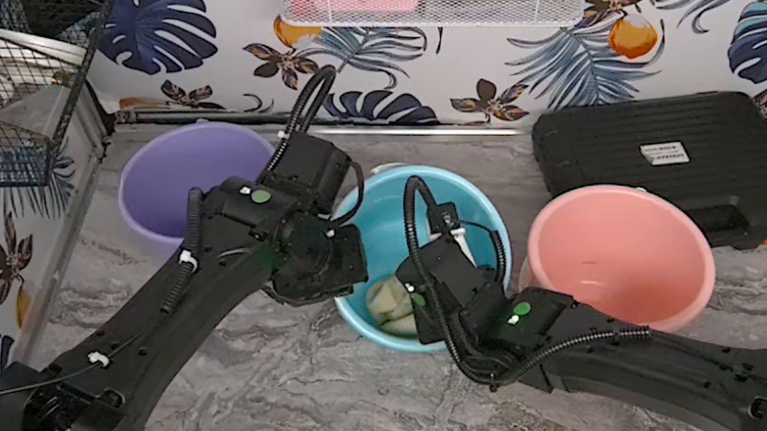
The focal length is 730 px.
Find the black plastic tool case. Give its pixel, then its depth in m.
(726, 157), 1.115 m
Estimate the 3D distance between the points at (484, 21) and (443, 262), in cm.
40.8
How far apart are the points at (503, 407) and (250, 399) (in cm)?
32.5
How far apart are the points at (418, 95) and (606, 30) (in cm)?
31.9
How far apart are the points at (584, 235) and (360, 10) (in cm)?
39.6
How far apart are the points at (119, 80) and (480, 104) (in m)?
0.613
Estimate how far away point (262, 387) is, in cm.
95.1
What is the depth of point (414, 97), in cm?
123.5
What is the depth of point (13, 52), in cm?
80.5
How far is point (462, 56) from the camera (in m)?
1.151
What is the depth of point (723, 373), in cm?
50.8
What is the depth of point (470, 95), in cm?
122.7
